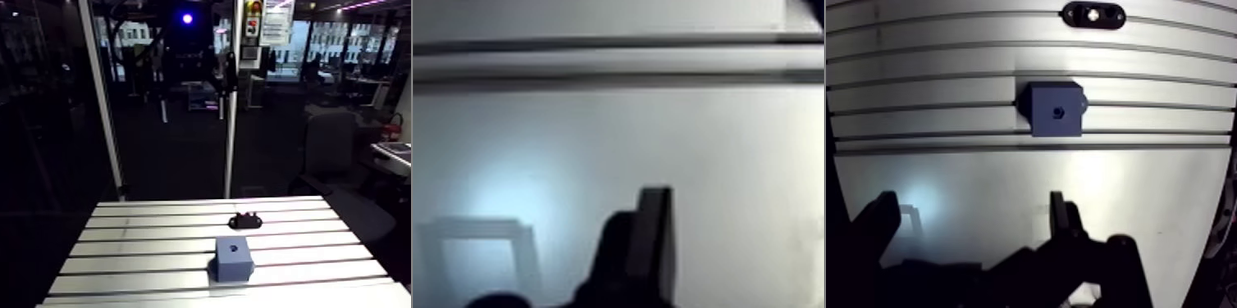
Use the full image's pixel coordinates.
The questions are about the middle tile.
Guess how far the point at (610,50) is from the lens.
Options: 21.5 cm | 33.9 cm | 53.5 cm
53.5 cm
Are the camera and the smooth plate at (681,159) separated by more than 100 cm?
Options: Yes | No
No
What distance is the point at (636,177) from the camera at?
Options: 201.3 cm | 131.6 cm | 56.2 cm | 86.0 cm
56.2 cm
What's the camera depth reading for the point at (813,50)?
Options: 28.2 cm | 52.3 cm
52.3 cm
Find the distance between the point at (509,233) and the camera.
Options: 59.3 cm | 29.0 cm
59.3 cm
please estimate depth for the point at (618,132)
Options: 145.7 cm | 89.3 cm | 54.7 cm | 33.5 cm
54.7 cm
